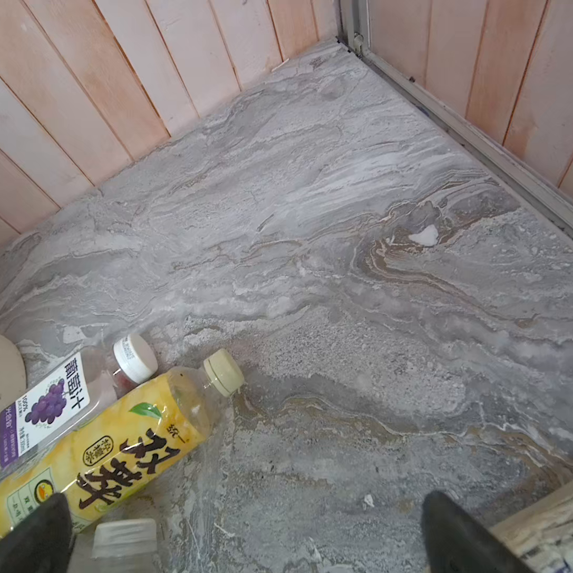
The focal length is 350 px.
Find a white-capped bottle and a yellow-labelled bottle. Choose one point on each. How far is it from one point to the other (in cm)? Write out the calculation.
White-capped bottle: pixel (95, 376), depth ≈ 29.2 cm
Yellow-labelled bottle: pixel (106, 459), depth ≈ 23.7 cm
Difference in the image plane ≈ 5.2 cm
Depth difference = 29.2 − 23.7 = 5.5 cm
Distance = √(difference in the image plane² + depth difference²) = √(5.2² + 5.5²) = 7.6 cm
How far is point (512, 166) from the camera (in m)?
0.34
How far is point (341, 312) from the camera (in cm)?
28.5
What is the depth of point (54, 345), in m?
0.39
